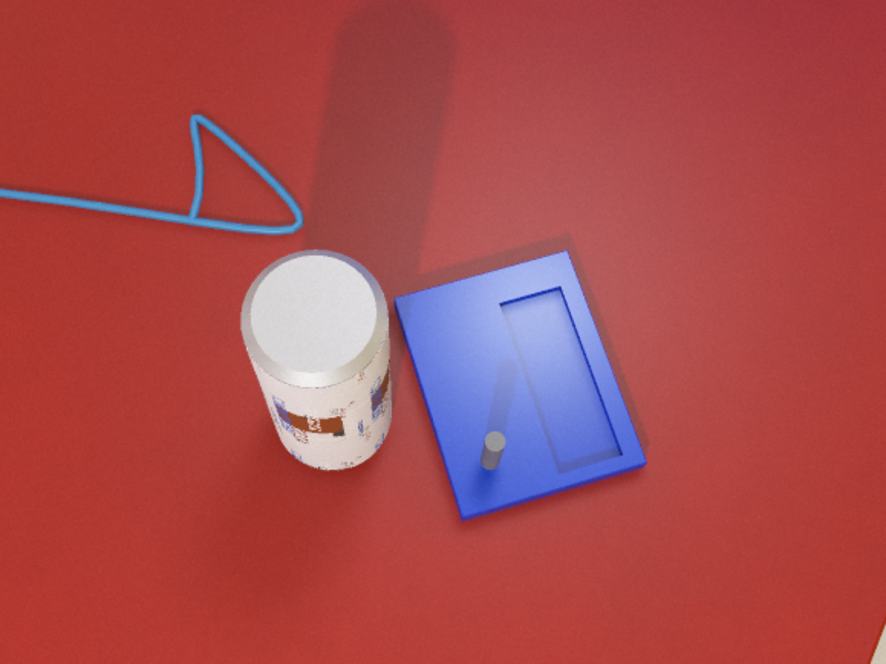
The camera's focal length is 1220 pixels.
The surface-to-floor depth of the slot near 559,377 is 5 millimeters.
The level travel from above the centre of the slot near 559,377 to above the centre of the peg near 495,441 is 51 millimeters.
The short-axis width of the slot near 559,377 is 30 millimeters.
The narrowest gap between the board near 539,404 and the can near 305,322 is 15 millimeters.
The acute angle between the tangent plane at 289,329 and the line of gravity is 90 degrees.
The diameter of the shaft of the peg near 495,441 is 9 millimeters.
